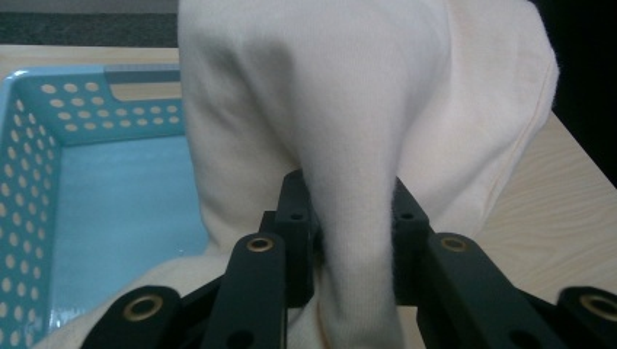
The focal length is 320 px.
Prompt: From where this photo was taken, how far away is the light blue basket at (44, 146) (centimeters)? Roughly is fine. Reply in plain English.
Response: The light blue basket at (44, 146) appears at a camera distance of 27 cm.

Prompt: Taking the cream cloth at (348, 124) as the reference, how far behind it is the surface at (464, 150) in depth (centimeters)? Roughly is fine. Reply in plain English.
Response: Relative to the camera, the surface at (464, 150) is deeper than the cream cloth at (348, 124) by 6 cm.

Prompt: Estimate the camera's range to the surface at (99, 15). Measure in centimeters. Roughly is fine. Reply in plain English.
Response: The distance between the lens and the surface at (99, 15) is 129 cm.

Prompt: How far off is the surface at (93, 26) from whoever took this picture (centimeters)? Roughly is fine. Reply in plain English.
Response: The camera is separated from the surface at (93, 26) by 126 cm.

Prompt: For this image, determine the depth of the surface at (521, 108). Measure in centimeters. Roughly is fine. Reply in plain English.
Response: Looking through the camera, the surface at (521, 108) is about 14 cm away.

Prompt: By what amount is the surface at (550, 202) deeper than the surface at (138, 103) (centimeters)? Roughly is fine. Reply in plain English.
Response: In this image, the surface at (550, 202) is behind the surface at (138, 103) by roughly 13 cm.

Prompt: Distance of the surface at (37, 71) from the lens (centimeters)? Roughly is fine. Reply in plain English.
Response: In this image, the depth of the surface at (37, 71) is roughly 25 cm.

